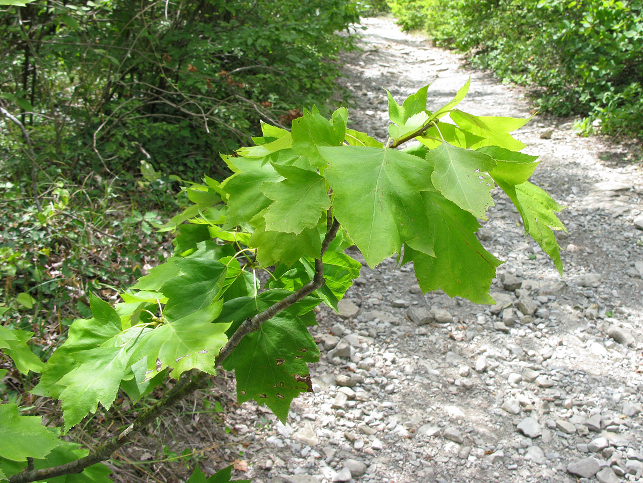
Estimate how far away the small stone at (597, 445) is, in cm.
246.5
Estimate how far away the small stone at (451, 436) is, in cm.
250.8
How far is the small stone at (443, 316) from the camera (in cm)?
338.3
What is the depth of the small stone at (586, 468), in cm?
232.6
